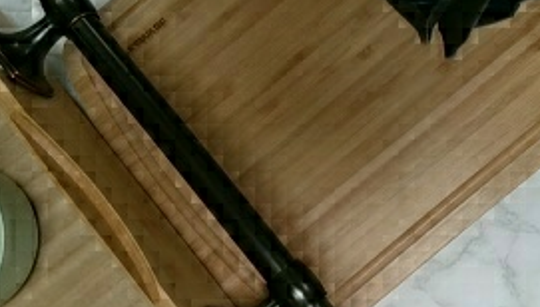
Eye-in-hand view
[request] Distance from camera to point (96, 266): does it exceed 20 cm?
[reply] Yep
[request] i need the depth for the cutting board near (367, 114)
[reply] 43.0 cm
[request] Could you estimate how far point (291, 158) is from the camera?
[reply] 43.5 cm
